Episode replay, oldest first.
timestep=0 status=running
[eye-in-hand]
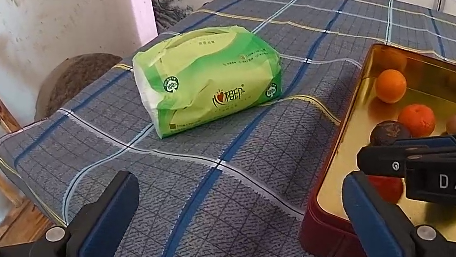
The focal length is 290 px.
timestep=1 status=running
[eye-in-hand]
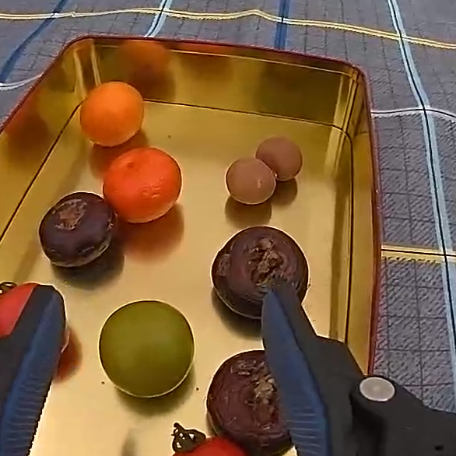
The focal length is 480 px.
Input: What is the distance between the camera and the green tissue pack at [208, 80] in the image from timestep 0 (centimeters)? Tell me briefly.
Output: Somewhere near 25.4 centimetres.
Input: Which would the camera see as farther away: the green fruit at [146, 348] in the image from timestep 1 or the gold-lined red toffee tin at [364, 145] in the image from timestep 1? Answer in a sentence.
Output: It would be the gold-lined red toffee tin.
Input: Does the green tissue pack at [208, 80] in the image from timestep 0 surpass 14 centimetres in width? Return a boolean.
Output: False
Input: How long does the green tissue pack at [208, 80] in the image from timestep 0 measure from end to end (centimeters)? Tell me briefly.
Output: Roughly 14.0 centimetres.
